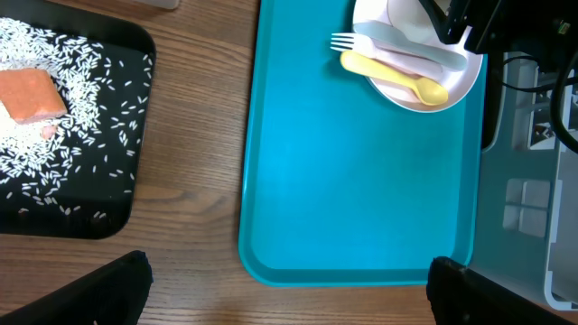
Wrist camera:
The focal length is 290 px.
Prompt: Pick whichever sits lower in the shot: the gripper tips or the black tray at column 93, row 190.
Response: the gripper tips

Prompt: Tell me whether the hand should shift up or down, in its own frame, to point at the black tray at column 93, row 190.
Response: down

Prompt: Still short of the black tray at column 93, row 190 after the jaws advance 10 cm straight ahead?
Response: yep

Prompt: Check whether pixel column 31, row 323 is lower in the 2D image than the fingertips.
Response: yep

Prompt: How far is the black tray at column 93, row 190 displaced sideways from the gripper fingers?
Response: 18.4 cm left

